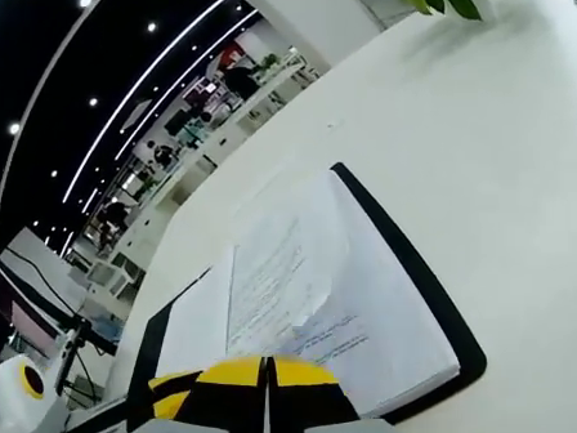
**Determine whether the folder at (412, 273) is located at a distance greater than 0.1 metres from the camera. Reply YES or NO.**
YES

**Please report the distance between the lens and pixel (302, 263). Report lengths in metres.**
~0.261 metres

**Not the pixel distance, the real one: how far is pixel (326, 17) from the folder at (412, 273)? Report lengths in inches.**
~110.3 inches

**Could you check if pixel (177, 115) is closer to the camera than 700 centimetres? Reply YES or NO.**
YES

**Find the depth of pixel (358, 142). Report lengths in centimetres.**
~37.7 centimetres

